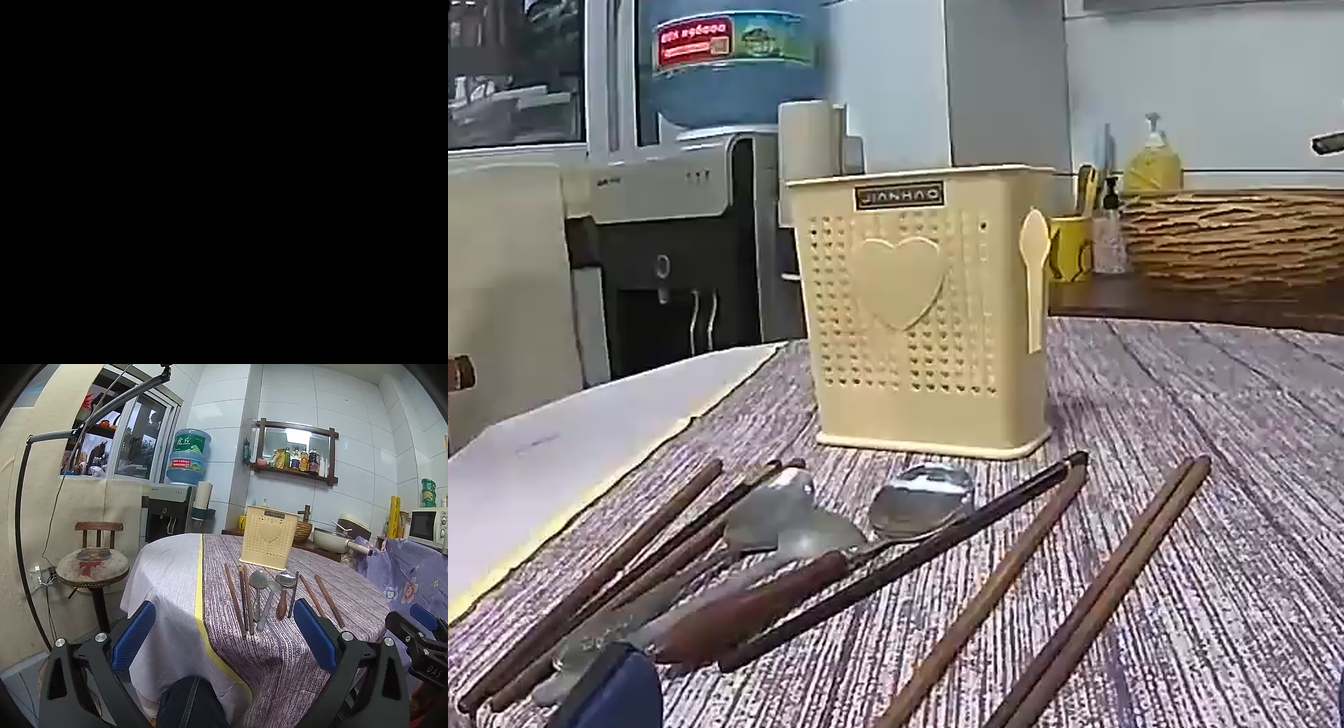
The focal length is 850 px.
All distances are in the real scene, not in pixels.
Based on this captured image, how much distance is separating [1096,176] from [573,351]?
0.92 m

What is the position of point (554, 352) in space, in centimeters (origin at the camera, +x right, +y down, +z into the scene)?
(-53.2, -2.1, 123.5)

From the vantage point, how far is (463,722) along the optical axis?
226mm

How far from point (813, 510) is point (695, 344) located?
859 mm

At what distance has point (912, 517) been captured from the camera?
34.8cm

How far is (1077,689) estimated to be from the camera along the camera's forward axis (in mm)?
228

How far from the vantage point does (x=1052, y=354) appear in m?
0.74

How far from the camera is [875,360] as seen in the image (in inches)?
18.84

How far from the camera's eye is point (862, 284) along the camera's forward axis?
467 millimetres

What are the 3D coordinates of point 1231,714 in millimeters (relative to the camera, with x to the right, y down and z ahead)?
(90, 96, 204)

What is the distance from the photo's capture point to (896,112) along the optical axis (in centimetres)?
123.6

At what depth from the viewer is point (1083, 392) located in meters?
0.58

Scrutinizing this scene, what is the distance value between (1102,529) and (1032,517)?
3.4cm

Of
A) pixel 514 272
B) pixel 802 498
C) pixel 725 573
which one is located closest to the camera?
pixel 725 573

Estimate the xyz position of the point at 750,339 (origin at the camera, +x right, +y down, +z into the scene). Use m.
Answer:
(-0.195, -0.034, 1.125)

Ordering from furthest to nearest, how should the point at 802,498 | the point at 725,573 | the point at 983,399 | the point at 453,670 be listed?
the point at 983,399, the point at 802,498, the point at 725,573, the point at 453,670

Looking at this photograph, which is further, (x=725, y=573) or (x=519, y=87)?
(x=519, y=87)

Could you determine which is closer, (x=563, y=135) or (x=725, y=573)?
(x=725, y=573)

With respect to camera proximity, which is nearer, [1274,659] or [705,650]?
[1274,659]

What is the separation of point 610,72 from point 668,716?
130.7cm

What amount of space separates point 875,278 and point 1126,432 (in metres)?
0.17

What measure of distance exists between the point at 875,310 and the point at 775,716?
27.5 cm

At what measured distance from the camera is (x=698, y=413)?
0.61 m
